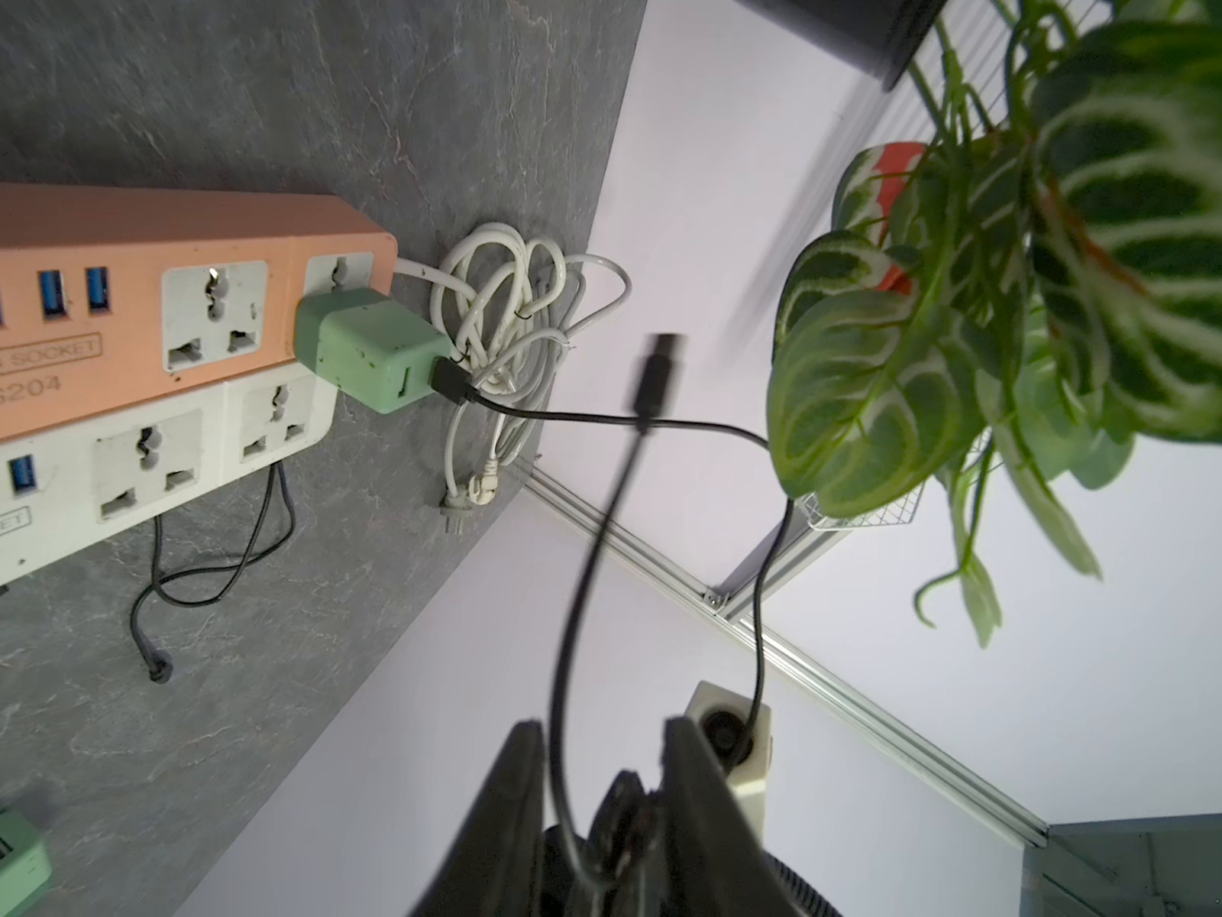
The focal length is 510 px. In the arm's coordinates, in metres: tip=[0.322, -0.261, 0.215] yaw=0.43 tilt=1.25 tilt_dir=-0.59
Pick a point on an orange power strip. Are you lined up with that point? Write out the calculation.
Orange power strip: at (91, 319)
Spot straight below the gripper: left of the picture
Gap right in the picture ≈ 0.005 m
Gap up in the picture ≈ -0.027 m
Picture right, in the arm's axes = (cos(yaw), sin(yaw)) = (cos(0.43), sin(0.43)) = (0.909, 0.417)
Picture up, in the arm's axes = (-sin(yaw), cos(yaw)) = (-0.417, 0.909)
Move = gap right * picture right + gap up * picture up = 0.005 * (0.909, 0.417) + (-0.027) * (-0.417, 0.909) = (0.016, -0.022) m
New position = tip + move = (0.322, -0.261) + (0.016, -0.022) = (0.338, -0.283) m
Length of the move = sqrt(0.016^2 + (-0.022)^2) = 0.027 m
Lined up (within 0.02 m)? 0.027 >= 0.02, so no
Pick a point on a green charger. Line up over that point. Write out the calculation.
Green charger: at (373, 349)
Spot straight below the gripper: left of the picture
Gap right in the picture ≈ 0.043 m
Gap up in the picture ≈ -0.080 m
Picture right, in the arm's axes = (cos(yaw), sin(yaw)) = (cos(0.43), sin(0.43)) = (0.909, 0.417)
Picture up, in the arm's axes = (-sin(yaw), cos(yaw)) = (-0.417, 0.909)
Move = gap right * picture right + gap up * picture up = 0.043 * (0.909, 0.417) + (-0.080) * (-0.417, 0.909) = (0.072, -0.055) m
New position = tip + move = (0.322, -0.261) + (0.072, -0.055) = (0.394, -0.316) m
Length of the move = sqrt(0.072^2 + (-0.055)^2) = 0.091 m
Lined up already (within 0.02 m)? 0.091 >= 0.02, so no
